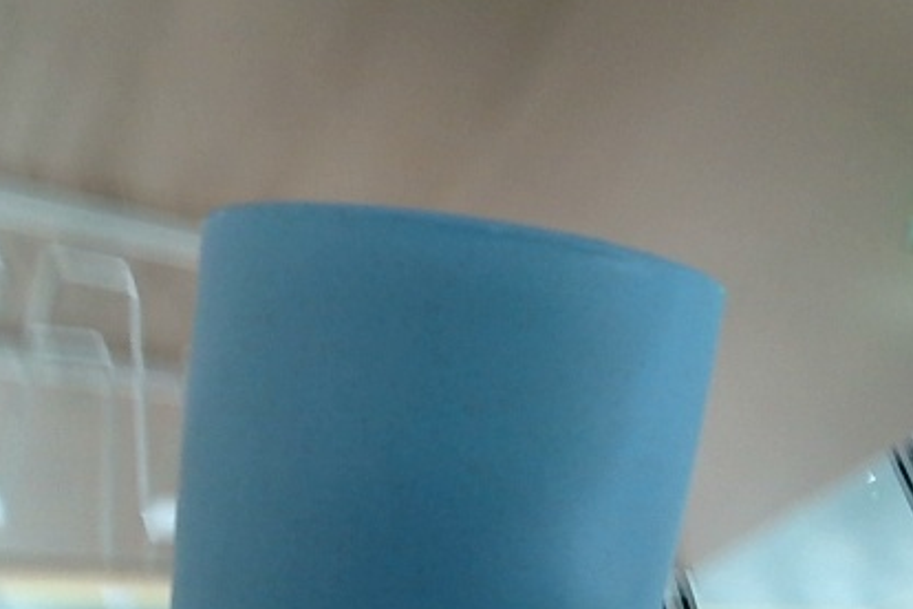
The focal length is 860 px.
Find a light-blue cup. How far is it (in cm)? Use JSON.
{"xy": [439, 592], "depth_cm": 9.5}
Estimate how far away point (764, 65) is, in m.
0.411
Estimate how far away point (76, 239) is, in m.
0.442
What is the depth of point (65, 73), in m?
0.361
